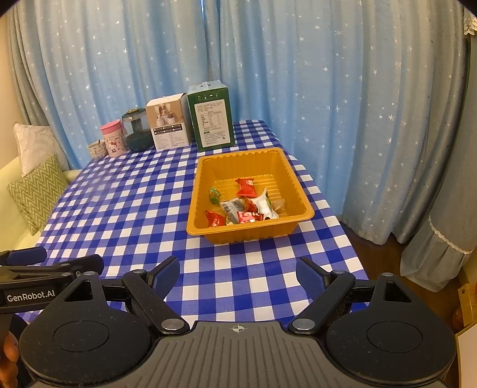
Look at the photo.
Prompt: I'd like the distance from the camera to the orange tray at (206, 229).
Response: ~35.8cm

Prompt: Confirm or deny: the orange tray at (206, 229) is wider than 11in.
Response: Nope

